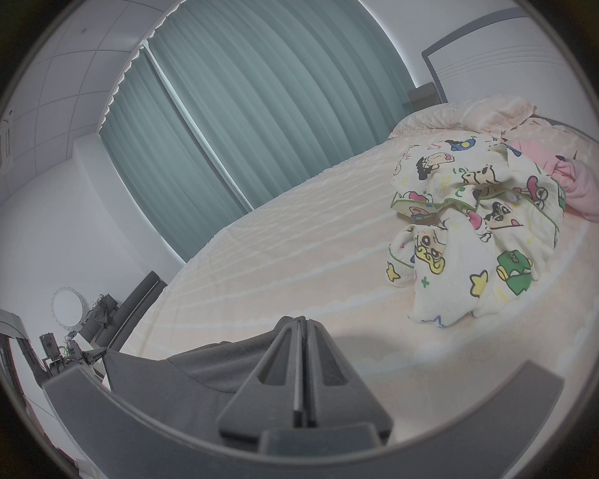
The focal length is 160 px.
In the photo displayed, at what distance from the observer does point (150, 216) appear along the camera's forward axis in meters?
1.694

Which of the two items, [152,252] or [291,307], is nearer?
[291,307]

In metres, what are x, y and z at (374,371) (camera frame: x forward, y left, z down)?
(0.107, -0.064, 0.113)

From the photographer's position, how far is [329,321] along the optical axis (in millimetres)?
173

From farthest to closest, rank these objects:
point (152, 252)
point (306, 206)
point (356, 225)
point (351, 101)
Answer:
point (152, 252) > point (351, 101) > point (306, 206) > point (356, 225)

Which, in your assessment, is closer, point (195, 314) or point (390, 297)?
point (390, 297)

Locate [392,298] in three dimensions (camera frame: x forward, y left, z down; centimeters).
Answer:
(15.2, -10.0, 6.3)

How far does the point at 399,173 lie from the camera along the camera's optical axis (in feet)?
0.777

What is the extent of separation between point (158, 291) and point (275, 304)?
2277 millimetres

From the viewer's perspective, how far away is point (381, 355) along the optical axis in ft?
0.375

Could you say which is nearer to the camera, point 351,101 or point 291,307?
point 291,307

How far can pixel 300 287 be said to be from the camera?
0.249 m

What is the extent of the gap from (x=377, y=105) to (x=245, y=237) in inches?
57.73

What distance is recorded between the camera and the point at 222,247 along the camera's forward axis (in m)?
0.773

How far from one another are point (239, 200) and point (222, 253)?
97.5 centimetres

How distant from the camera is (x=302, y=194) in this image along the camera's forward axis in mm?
742

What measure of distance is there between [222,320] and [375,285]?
0.280 metres

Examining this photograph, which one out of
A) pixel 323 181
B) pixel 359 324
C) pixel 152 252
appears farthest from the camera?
pixel 152 252

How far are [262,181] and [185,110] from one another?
107.1 centimetres

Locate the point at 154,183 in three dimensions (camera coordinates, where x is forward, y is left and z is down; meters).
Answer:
(1.459, 1.719, -0.668)

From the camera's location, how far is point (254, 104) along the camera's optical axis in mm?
1081

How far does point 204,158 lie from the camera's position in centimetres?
132.5

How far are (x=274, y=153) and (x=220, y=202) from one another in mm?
757
